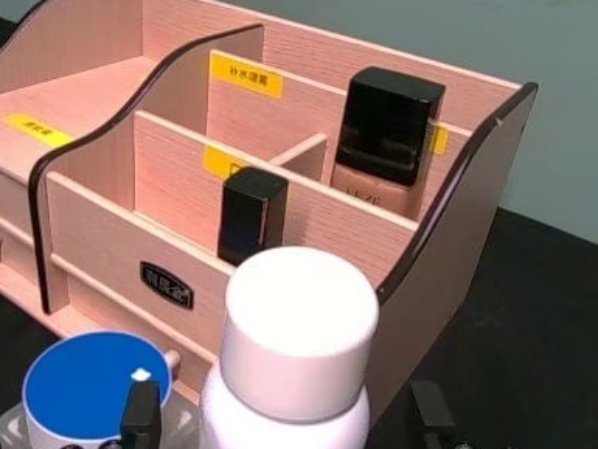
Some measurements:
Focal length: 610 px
The distance between the camera and point x=438, y=275 comes out to twenty-eight centimetres.
The real-world distance between point x=208, y=64 and point x=50, y=115 is approximately ten centimetres.
Relative to the camera, point x=50, y=115 sits at a depth of thirty-four centimetres.
